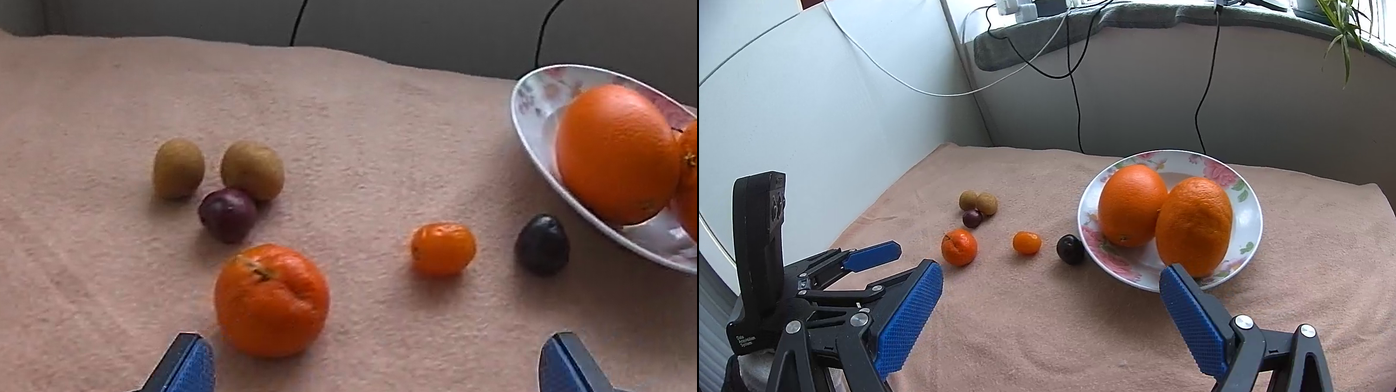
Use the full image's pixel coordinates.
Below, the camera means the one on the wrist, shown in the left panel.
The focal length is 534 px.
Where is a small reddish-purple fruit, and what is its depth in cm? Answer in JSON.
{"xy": [228, 215], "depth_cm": 21.4}
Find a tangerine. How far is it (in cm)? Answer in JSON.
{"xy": [271, 301], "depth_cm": 17.3}
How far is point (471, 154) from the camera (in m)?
0.294
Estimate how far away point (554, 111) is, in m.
0.311
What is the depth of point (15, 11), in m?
0.379
